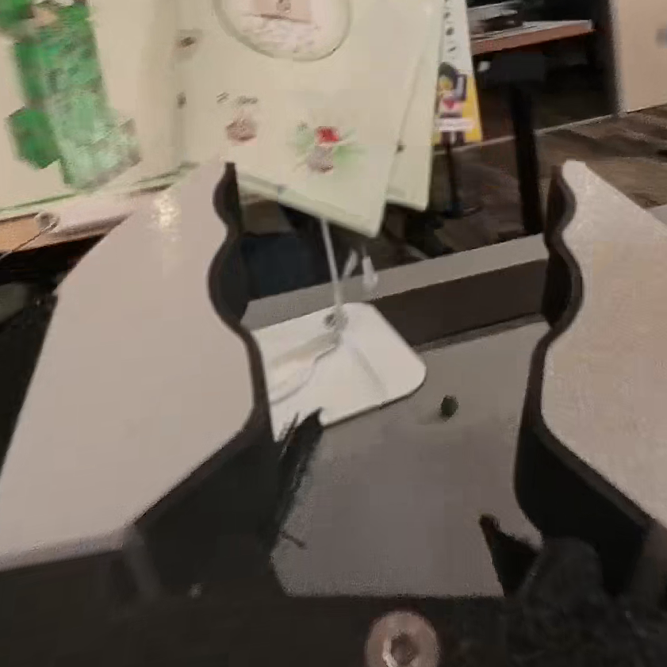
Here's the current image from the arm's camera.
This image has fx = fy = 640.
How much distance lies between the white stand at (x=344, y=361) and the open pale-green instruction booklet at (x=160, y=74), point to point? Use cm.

Close to 24.6 cm.

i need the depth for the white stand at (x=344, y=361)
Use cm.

The camera is 50.8 cm from the white stand at (x=344, y=361).

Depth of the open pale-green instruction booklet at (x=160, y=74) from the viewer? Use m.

Maybe 0.399 m.

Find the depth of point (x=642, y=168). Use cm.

About 293.2 cm from the camera.

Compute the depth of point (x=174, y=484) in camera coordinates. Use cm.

Estimated at 7.2 cm.

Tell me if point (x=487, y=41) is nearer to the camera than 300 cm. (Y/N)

Y

